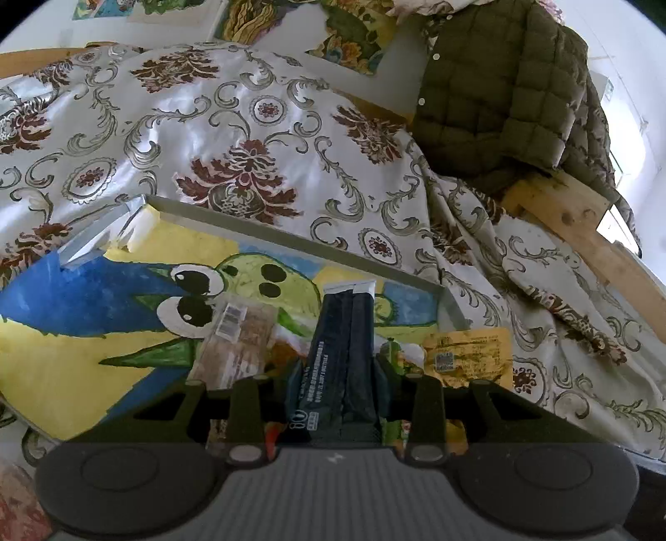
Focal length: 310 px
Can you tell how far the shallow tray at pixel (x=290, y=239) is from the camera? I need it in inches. 12.0
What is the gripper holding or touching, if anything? A dark packet between its fingers
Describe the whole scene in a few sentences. A white cover with brown floral medallions and grey scrolls is spread over a bed with wooden parts, and a dark olive quilted jacket hangs at the upper right. On the bed is a blue and yellow painted panel with green cartoon-like shapes and large eyes, with several packets in front of it. Colourful pictures are on the wall behind, and a black gripper fills the bottom of the view.
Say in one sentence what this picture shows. A black gripper is in front of several packets and a painted blue and yellow panel, on a bed with a patterned cover.
